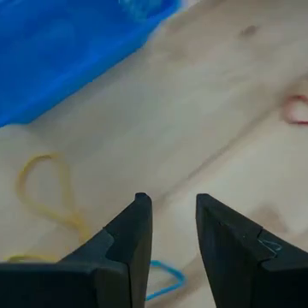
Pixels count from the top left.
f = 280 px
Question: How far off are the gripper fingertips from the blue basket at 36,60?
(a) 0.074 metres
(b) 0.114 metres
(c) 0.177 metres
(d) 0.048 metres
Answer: c

